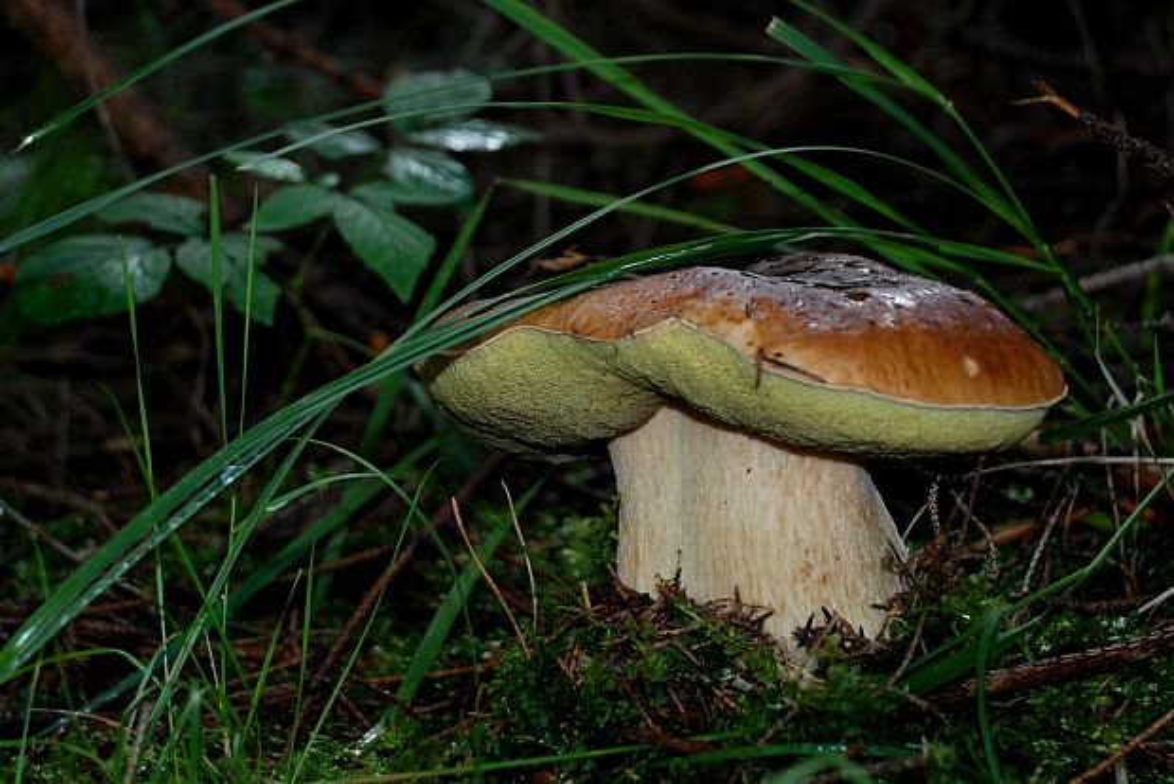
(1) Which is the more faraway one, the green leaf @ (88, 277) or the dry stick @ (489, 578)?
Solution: the green leaf
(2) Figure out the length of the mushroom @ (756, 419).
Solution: 13.7 cm
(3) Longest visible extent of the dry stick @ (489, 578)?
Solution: 4.3 cm
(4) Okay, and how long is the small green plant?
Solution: 16.4 cm
